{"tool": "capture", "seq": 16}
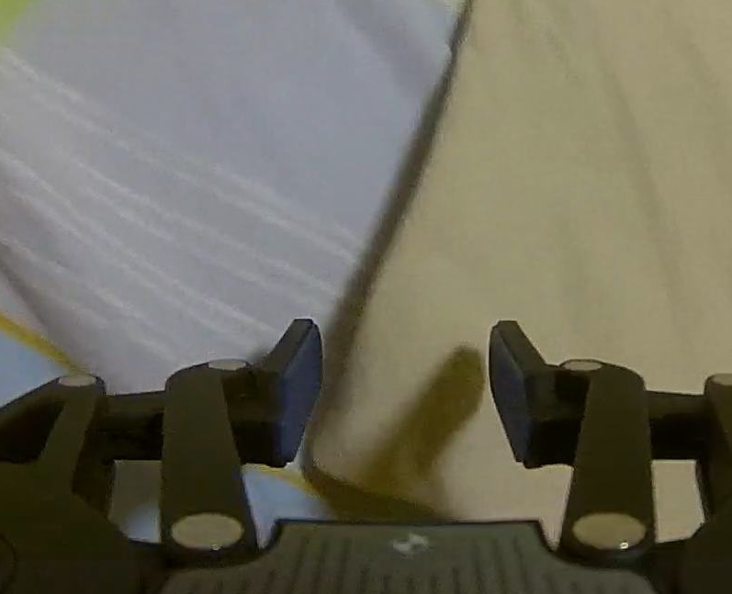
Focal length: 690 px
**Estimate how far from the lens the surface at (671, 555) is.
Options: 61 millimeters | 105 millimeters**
61 millimeters

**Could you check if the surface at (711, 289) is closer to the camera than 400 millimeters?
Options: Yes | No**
Yes

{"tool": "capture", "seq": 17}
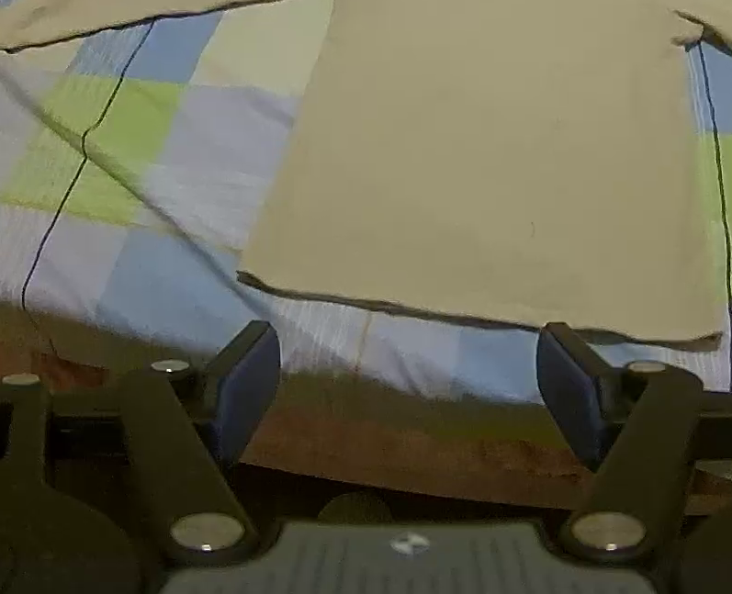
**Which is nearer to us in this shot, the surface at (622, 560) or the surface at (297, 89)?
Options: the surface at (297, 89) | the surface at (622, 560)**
the surface at (622, 560)

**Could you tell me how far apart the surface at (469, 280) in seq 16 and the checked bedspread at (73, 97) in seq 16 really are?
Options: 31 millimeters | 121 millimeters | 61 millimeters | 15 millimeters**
121 millimeters

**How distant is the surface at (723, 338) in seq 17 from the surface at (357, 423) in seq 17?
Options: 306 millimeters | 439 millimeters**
306 millimeters

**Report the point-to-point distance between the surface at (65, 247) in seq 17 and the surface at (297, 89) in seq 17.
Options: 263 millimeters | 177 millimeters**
263 millimeters

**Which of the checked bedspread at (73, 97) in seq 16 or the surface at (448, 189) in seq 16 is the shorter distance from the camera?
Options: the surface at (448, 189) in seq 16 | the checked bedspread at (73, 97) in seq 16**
the checked bedspread at (73, 97) in seq 16

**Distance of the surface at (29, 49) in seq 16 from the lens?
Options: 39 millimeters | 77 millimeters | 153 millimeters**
153 millimeters

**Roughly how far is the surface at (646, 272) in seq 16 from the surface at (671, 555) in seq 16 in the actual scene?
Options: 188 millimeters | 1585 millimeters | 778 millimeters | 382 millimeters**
188 millimeters

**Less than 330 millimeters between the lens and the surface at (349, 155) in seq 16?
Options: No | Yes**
Yes

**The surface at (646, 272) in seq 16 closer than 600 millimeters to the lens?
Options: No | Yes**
Yes

